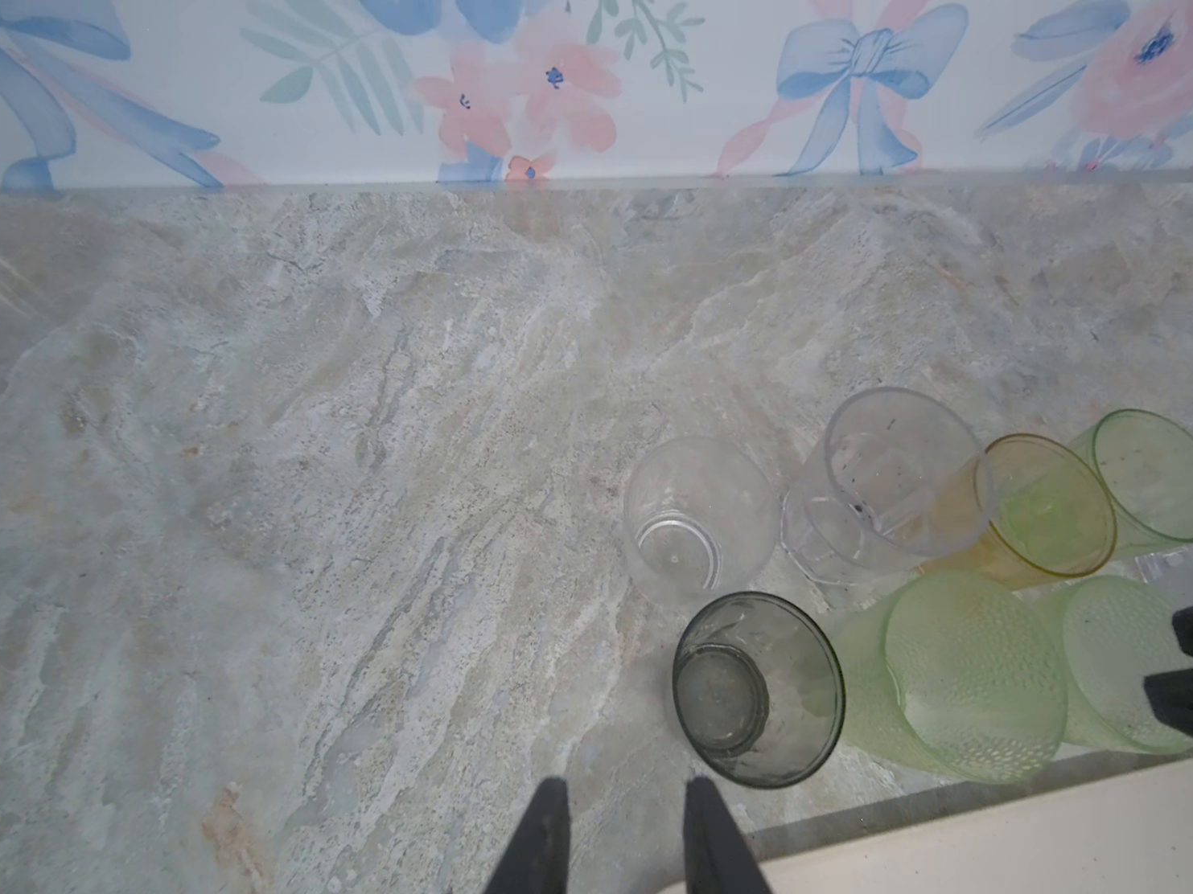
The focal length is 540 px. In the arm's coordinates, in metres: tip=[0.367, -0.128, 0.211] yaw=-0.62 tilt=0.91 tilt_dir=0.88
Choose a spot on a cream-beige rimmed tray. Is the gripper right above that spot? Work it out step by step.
Cream-beige rimmed tray: pixel (1172, 862)
Spot straight below the gripper: (591, 782)
Gap right in the picture: about 0.311 m
Gap up in the picture: about -0.040 m
Picture right, in the arm's axes = (cos(yaw), sin(yaw)) = (cos(-0.62), sin(-0.62)) = (0.814, -0.581)
Picture up, in the arm's axes = (-sin(yaw), cos(yaw)) = (0.581, 0.814)
Move = gap right * picture right + gap up * picture up = 0.311 * (0.814, -0.581) + (-0.040) * (0.581, 0.814) = (0.230, -0.213) m
New position = tip + move = (0.367, -0.128) + (0.230, -0.213) = (0.597, -0.341) m
Distance to move = sqrt(0.230^2 + (-0.213)^2) = 0.313 m
Lined up (within 0.02 m)? 0.313 >= 0.02, so no
